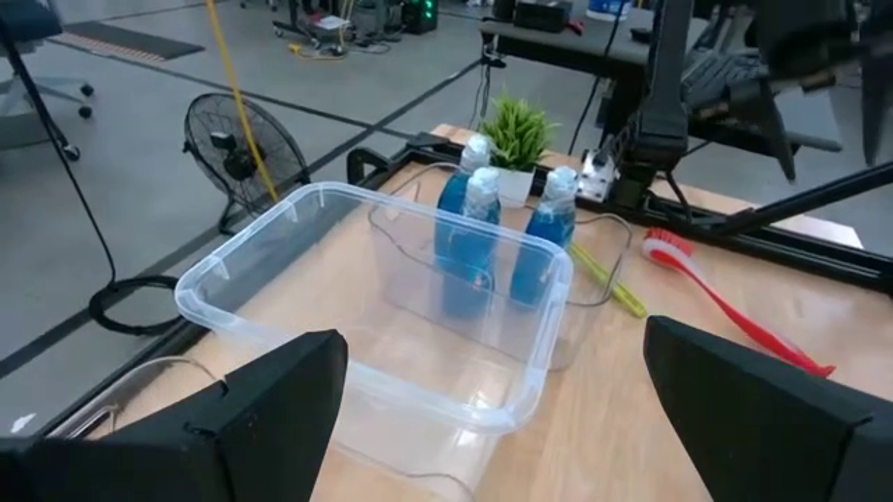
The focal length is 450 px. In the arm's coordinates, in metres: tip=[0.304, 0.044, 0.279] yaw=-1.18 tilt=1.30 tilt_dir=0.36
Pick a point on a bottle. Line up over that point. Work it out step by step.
Bottle: at (550, 225)
Where the gripper would land: below the picture
Offset right in the picture ≈ 0.106 m
Offset up in the picture ≈ 0.311 m
Picture right, in the arm's axes = (cos(yaw), sin(yaw)) = (cos(-1.18), sin(-1.18)) = (0.381, -0.925)
Picture up, in the arm's axes = (-sin(yaw), cos(yaw)) = (0.925, 0.381)
Move = offset right × picture right + offset up × picture up = 0.106 × (0.381, -0.925) + 0.311 × (0.925, 0.381) = (0.328, 0.020) m
Goal = tip + move = (0.304, 0.044) + (0.328, 0.020) = (0.632, 0.064) m
Length of the move = √(0.328² + 0.020²) = 0.329 m
Lined up before moving (within 0.02 m)? 0.329 ≥ 0.02, so no
